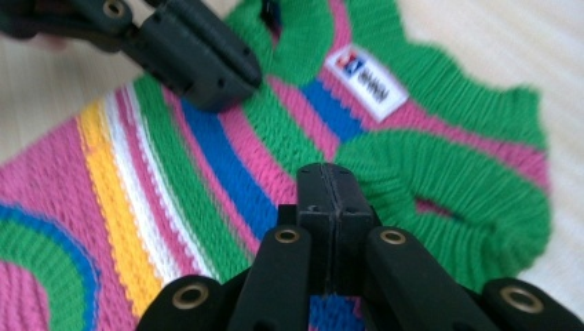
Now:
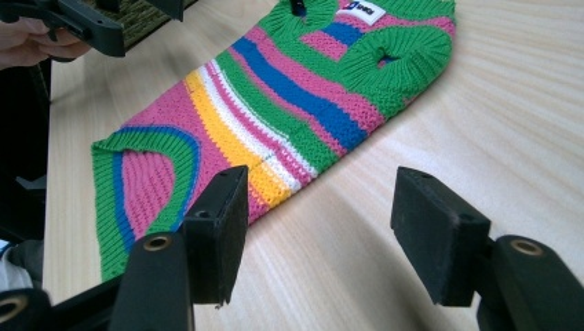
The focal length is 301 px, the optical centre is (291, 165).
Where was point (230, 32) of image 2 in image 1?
hidden
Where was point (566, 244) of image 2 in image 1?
out of view
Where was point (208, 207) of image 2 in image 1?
on the gripper
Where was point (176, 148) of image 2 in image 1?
[57, 271]
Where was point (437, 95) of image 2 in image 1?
hidden
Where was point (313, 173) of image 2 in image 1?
out of view
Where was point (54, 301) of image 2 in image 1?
out of view
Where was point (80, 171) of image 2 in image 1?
out of view
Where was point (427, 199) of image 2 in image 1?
on the gripper
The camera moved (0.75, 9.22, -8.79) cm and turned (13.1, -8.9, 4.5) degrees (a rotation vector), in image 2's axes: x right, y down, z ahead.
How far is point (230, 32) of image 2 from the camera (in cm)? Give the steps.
In image 1: hidden, so can't triangulate
Depth by eye: about 29.0 cm
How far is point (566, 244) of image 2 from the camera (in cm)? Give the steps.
In image 1: out of view, so can't triangulate
Depth by eye: about 10.8 cm
